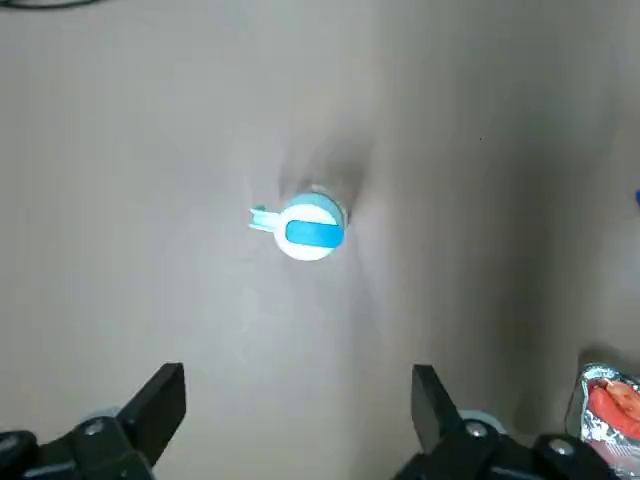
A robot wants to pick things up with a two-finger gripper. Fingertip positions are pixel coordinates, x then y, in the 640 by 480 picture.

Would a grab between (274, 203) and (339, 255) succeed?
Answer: Yes

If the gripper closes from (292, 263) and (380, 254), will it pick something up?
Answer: No

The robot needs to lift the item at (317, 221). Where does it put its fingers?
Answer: [[275, 202], [348, 248]]

